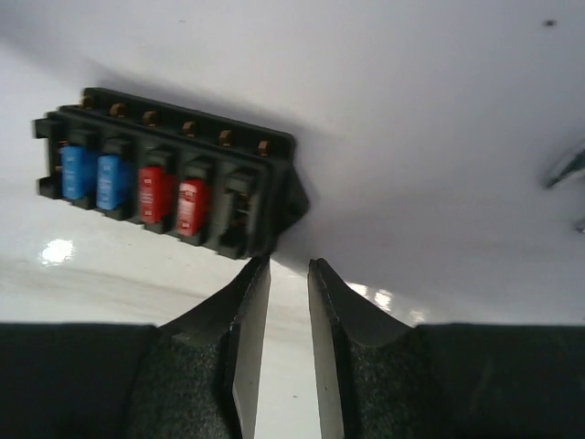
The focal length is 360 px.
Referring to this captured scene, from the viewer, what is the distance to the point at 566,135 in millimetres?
114

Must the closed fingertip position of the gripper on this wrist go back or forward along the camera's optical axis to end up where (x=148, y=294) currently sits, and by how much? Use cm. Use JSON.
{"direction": "forward", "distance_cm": 3.9}

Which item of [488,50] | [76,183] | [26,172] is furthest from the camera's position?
[26,172]

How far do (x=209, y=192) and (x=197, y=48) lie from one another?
5.7cm

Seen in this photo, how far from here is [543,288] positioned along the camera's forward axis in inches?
5.18

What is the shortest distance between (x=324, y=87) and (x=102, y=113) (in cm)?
8.8

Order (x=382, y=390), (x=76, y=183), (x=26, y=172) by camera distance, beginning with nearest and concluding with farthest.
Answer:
(x=382, y=390), (x=76, y=183), (x=26, y=172)

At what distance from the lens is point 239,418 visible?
7.2cm

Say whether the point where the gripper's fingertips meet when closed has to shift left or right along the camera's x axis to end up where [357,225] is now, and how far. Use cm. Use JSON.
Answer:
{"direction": "right", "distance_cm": 3.1}

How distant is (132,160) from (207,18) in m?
0.06

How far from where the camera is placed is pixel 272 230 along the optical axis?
143 mm

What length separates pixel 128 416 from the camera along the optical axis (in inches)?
1.25

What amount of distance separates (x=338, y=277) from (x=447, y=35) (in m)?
0.09

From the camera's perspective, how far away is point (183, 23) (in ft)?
0.45

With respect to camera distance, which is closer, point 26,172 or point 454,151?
point 454,151

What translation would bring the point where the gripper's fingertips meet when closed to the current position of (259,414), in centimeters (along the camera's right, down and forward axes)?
(-1.4, 8.7, 4.6)

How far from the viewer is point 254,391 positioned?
10.4cm

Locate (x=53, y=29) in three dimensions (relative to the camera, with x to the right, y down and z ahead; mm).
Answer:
(-104, -83, 153)

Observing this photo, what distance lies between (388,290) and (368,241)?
0.075 feet

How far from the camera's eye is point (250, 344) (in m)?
0.09

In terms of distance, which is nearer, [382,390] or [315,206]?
[382,390]

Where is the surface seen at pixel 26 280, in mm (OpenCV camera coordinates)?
(-160, 35, 211)

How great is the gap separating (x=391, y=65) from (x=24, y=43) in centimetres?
16.1

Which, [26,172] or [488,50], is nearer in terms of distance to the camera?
[488,50]

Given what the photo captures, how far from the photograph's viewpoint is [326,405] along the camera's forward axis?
0.09m

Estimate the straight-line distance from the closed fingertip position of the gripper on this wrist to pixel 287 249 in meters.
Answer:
0.01

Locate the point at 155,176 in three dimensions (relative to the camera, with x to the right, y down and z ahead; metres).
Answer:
(-0.049, -0.016, 0.127)
